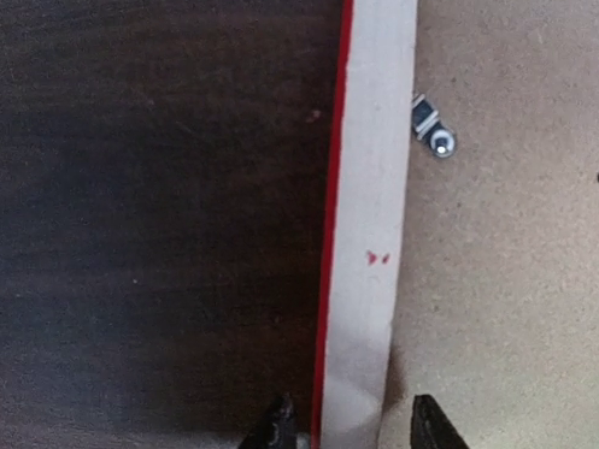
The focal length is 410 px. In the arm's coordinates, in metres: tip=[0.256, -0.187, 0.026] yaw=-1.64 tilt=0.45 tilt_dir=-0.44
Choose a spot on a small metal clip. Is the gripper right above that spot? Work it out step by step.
Small metal clip: pixel (429, 130)
Spot straight below the gripper: (354, 413)
Error right in the image ≈ 0.018 m
Error up in the image ≈ 0.071 m
Image right, in the arm's axes = (cos(yaw), sin(yaw)) = (cos(-1.64), sin(-1.64)) = (-0.069, -0.998)
Image up, in the arm's axes = (-sin(yaw), cos(yaw)) = (0.998, -0.069)
Move = error right · image right + error up · image up = 0.018 · (-0.069, -0.998) + 0.071 · (0.998, -0.069) = (0.070, -0.023) m
New position = tip + move = (0.256, -0.187) + (0.070, -0.023) = (0.326, -0.210) m
Distance to move = √(0.070² + (-0.023)²) = 0.074 m
Lined up (within 0.02 m)? 0.074 ≥ 0.02, so no
